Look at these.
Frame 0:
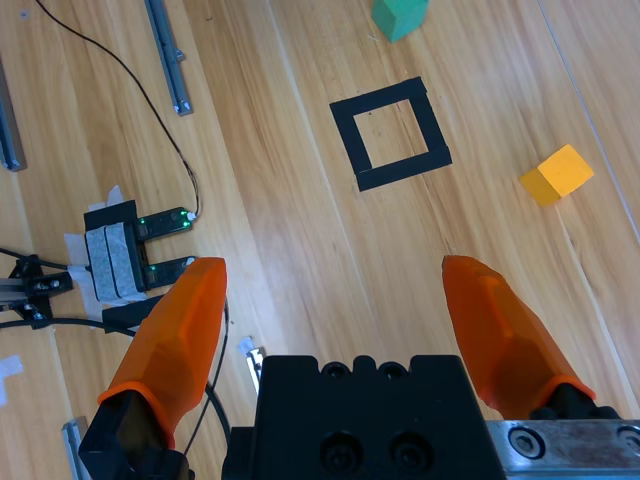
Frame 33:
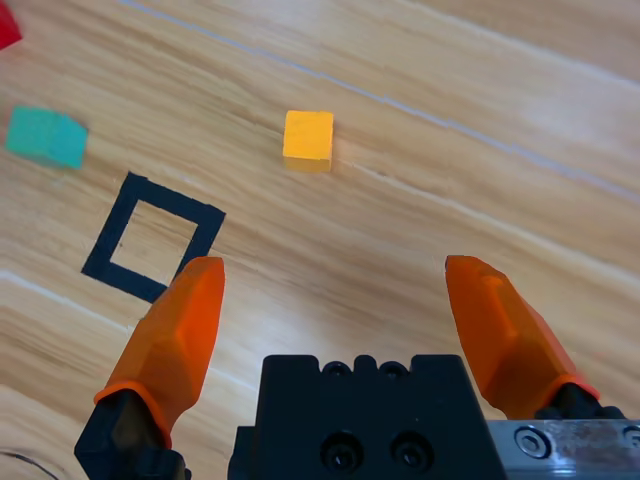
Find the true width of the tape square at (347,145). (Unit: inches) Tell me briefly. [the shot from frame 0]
Somewhere near 4 in.
